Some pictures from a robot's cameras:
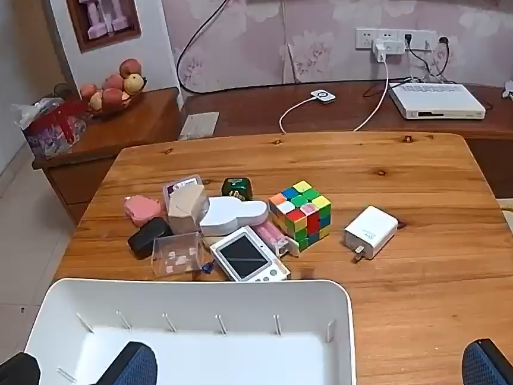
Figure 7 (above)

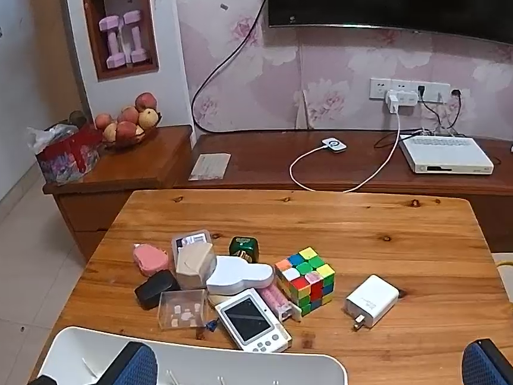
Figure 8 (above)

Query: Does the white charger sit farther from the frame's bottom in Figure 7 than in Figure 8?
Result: Yes.
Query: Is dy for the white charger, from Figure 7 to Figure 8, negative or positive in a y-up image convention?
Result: Negative.
